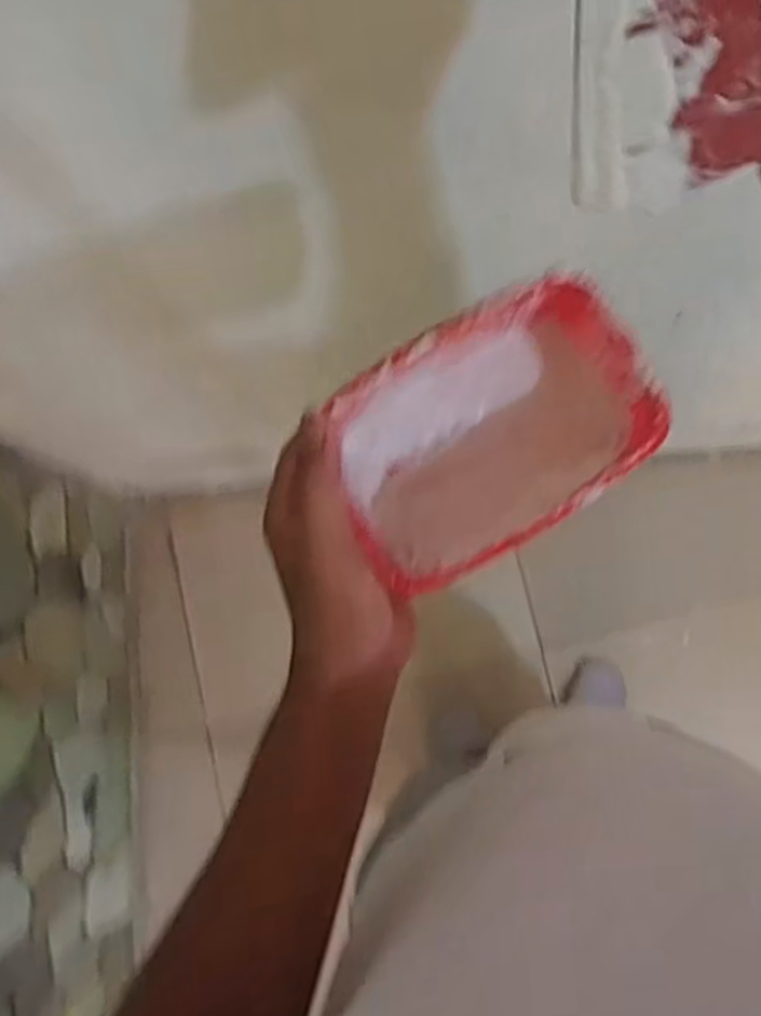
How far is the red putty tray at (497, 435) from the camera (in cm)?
42.0
